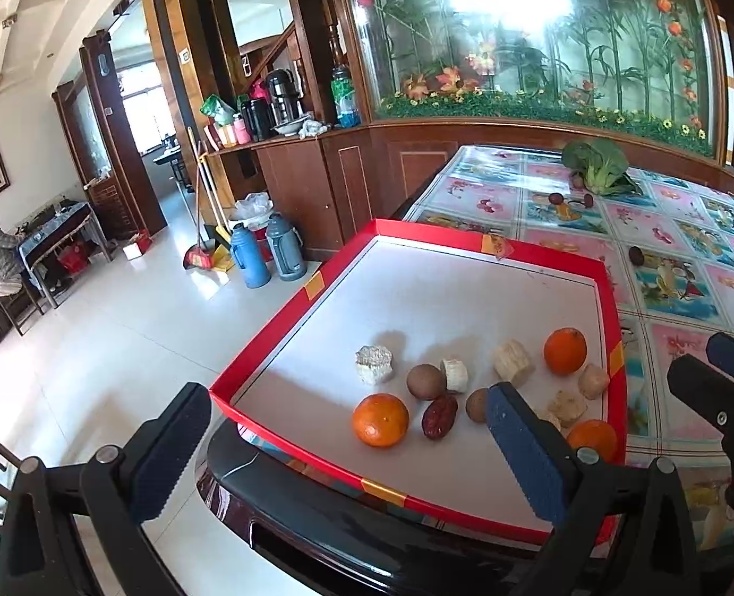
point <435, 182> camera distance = 1.7ft
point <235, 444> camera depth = 0.6ft
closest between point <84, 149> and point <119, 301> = Point <119, 301>
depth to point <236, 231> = 5.2ft
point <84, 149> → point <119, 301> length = 9.2ft
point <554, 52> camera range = 3.0ft
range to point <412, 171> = 4.8ft
